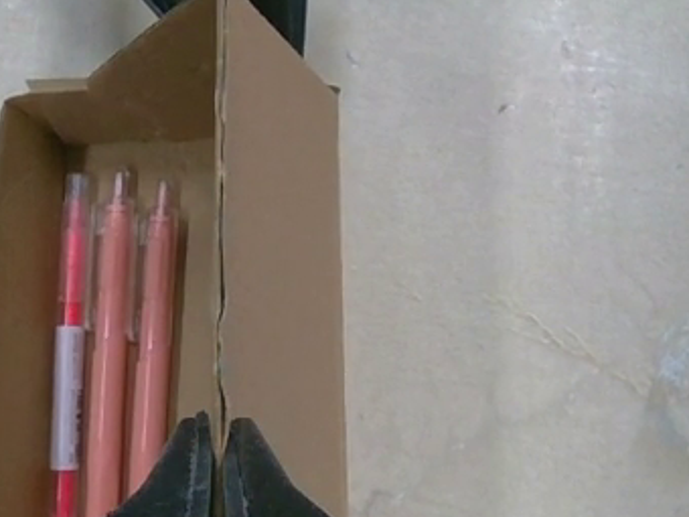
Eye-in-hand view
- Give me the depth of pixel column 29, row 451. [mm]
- About 290 mm.
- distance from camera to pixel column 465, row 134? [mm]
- About 324 mm.
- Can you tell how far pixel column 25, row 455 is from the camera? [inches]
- About 11.4 in.
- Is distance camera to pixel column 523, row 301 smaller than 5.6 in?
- No.
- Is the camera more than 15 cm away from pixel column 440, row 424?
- Yes.
